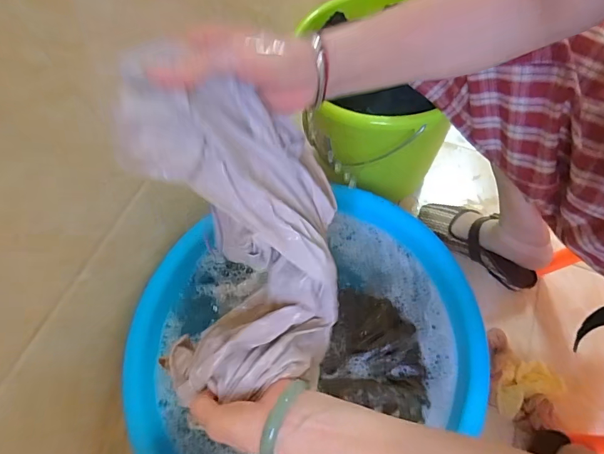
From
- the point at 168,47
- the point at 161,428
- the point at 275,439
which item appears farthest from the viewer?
the point at 161,428

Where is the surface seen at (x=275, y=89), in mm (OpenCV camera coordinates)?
(-20, -105, 297)

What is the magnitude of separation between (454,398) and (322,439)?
31.3cm

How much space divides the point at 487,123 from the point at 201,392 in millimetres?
437

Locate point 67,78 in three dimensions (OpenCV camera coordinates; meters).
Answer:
(-0.234, -0.149, 0.402)

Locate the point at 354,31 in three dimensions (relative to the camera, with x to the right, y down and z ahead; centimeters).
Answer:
(4.1, -15.3, 30.0)

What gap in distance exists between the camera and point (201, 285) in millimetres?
645

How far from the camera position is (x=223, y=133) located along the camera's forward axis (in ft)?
0.949

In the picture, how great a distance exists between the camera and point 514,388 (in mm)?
625

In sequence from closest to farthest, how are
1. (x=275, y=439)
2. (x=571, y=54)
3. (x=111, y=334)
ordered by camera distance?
(x=275, y=439), (x=571, y=54), (x=111, y=334)

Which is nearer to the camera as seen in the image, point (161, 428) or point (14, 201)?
point (14, 201)

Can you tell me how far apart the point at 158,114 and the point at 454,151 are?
863 millimetres

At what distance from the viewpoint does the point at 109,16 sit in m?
0.416

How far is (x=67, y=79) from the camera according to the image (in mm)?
403

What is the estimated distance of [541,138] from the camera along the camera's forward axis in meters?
0.411

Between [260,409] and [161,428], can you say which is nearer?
[260,409]

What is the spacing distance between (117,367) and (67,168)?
0.356 metres

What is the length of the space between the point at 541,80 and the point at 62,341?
644mm

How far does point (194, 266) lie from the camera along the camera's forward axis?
0.656 m

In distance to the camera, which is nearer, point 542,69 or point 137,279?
point 542,69

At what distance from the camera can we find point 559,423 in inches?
23.87

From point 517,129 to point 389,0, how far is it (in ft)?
1.333

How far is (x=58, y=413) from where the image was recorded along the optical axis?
55.6 cm
